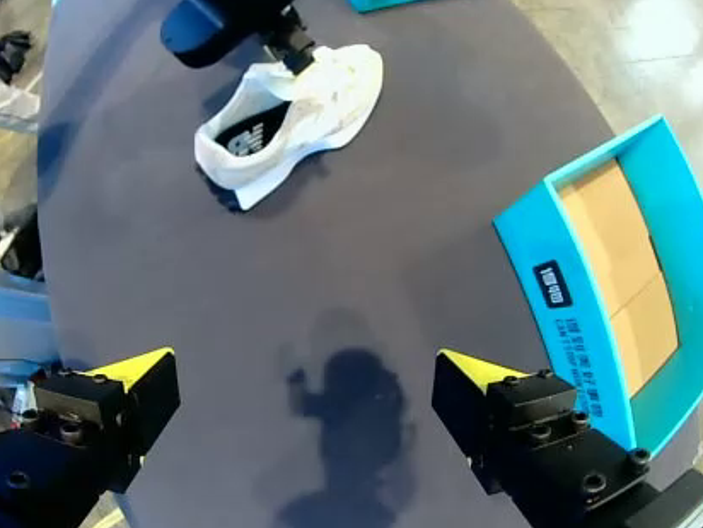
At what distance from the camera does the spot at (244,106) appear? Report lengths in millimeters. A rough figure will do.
390 millimeters

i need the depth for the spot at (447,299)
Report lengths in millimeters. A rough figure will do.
434 millimeters

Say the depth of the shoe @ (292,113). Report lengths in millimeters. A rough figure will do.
360 millimeters

